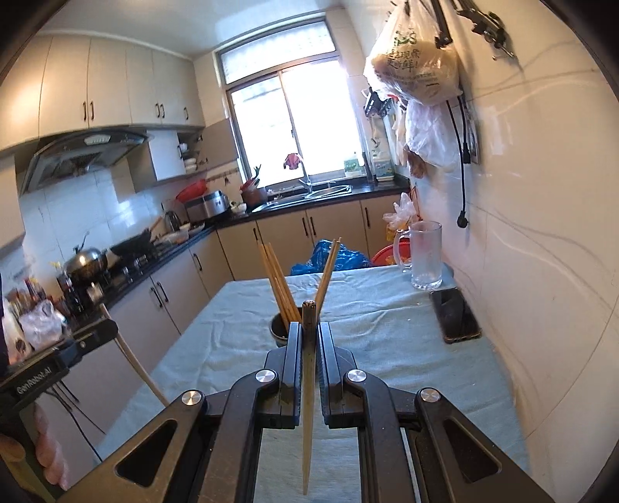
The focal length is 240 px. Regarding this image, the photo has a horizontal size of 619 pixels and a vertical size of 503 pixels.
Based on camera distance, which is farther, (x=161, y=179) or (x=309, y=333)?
(x=161, y=179)

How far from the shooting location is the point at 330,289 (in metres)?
0.625

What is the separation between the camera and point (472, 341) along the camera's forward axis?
33.7cm

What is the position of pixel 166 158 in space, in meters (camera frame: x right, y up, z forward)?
(-1.086, 0.851, 1.487)

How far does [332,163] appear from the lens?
1959 mm

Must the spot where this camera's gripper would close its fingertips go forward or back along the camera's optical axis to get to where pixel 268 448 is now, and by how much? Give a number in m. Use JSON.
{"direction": "forward", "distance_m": 0.131}

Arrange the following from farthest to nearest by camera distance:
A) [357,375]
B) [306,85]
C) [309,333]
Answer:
[306,85] > [309,333] > [357,375]

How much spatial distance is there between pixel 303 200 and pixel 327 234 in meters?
0.288

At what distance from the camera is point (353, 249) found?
63.01 inches

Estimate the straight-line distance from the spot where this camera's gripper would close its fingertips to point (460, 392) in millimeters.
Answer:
305

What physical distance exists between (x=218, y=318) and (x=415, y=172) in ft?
3.331

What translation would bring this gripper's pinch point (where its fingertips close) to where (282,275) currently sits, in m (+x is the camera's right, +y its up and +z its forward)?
(-0.040, 0.023, 0.267)

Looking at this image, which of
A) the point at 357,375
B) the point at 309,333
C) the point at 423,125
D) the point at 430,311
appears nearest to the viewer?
the point at 357,375

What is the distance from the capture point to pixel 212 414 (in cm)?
6.1

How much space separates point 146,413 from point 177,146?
6.511 ft

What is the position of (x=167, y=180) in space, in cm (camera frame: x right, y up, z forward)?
(-114.2, 71.6, 164.0)

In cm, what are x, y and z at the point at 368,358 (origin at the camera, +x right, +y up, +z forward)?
(11.1, -16.0, 38.5)

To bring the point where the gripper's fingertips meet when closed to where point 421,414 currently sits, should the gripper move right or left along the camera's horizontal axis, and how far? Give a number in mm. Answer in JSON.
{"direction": "right", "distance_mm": 34}

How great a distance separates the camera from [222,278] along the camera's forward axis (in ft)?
5.771

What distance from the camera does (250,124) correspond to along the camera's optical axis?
193.8 cm

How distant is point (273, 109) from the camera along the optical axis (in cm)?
184.7

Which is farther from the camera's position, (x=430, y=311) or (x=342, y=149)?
(x=342, y=149)

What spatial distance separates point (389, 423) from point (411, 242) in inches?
20.37

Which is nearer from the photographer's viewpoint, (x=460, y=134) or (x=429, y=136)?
(x=460, y=134)

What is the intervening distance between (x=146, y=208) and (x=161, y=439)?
208.5cm

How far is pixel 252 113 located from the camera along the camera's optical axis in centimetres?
189.2

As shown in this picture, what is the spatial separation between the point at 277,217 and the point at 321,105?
114.3 cm
